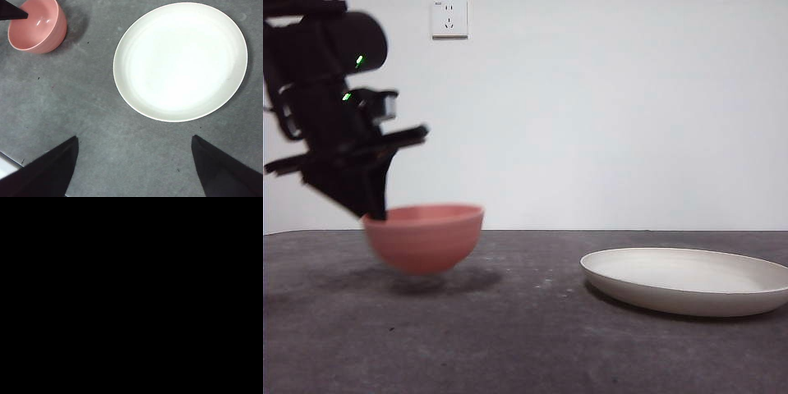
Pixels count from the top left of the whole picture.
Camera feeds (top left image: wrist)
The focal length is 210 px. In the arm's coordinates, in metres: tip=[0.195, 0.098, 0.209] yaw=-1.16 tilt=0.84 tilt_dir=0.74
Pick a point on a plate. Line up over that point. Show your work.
Plate: pixel (181, 61)
Where the gripper would land: (180, 167)
Offset right in the picture ~ 0.016 m
Offset up in the picture ~ 0.162 m
Picture right, in the arm's axes = (cos(yaw), sin(yaw)) = (cos(-1.16), sin(-1.16)) = (0.399, -0.917)
Picture up, in the arm's axes = (-sin(yaw), cos(yaw)) = (0.917, 0.399)
Move = offset right * picture right + offset up * picture up = 0.016 * (0.399, -0.917) + 0.162 * (0.917, 0.399) = (0.155, 0.050) m
Goal = tip + move = (0.195, 0.098) + (0.155, 0.050) = (0.350, 0.148) m
Distance to move = sqrt(0.155**2 + 0.050**2) = 0.163 m
Lined up already (within 0.02 m)? 0.163 >= 0.02, so no
